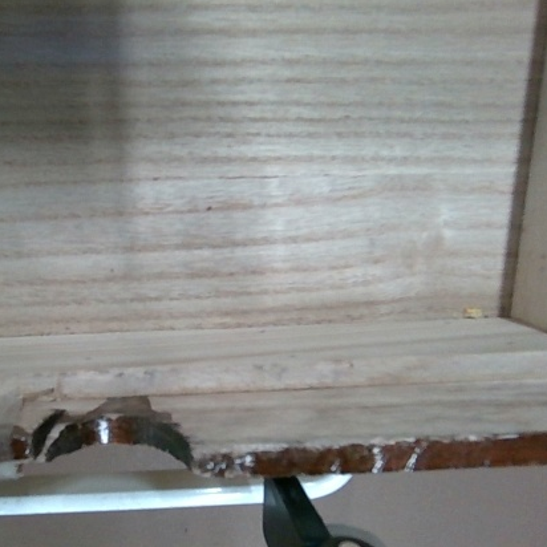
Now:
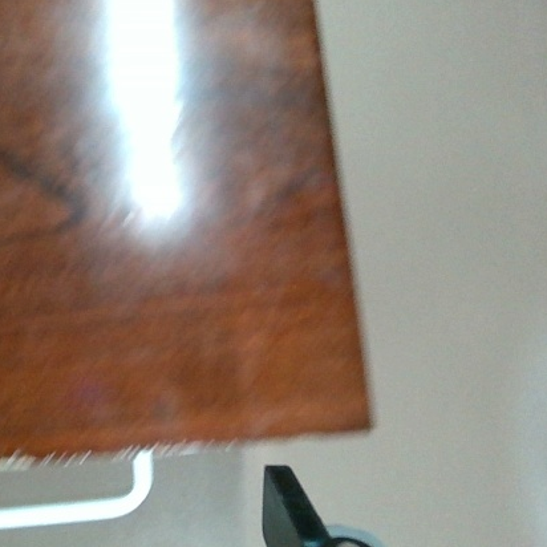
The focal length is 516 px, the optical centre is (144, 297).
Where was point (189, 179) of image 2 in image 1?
out of view
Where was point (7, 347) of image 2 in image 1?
out of view
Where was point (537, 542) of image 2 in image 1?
out of view
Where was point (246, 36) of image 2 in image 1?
out of view
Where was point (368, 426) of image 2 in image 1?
out of view
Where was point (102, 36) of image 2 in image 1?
out of view
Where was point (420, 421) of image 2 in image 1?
out of view
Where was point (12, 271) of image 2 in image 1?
out of view
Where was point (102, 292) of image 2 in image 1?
out of view
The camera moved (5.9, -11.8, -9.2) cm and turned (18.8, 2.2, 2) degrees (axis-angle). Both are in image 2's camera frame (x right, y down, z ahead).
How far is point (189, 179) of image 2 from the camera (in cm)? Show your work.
Match in image 1: out of view, so can't triangulate
Depth by eye ≈ 22.0 cm
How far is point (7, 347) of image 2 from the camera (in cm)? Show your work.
Match in image 1: out of view, so can't triangulate
Depth by eye ≈ 20.4 cm
